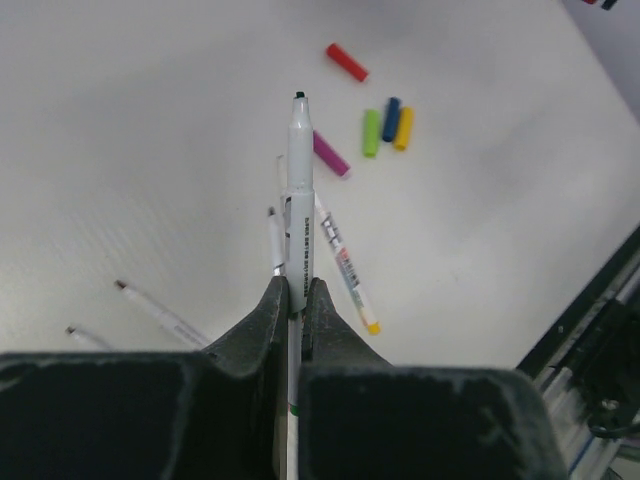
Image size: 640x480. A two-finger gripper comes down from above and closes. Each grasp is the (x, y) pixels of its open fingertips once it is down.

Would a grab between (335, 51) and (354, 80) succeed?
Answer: No

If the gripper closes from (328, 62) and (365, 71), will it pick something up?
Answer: No

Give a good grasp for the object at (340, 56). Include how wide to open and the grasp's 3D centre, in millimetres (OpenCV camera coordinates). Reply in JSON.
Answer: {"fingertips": [[321, 43], [369, 86]], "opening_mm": 55, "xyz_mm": [24, -157, 346]}

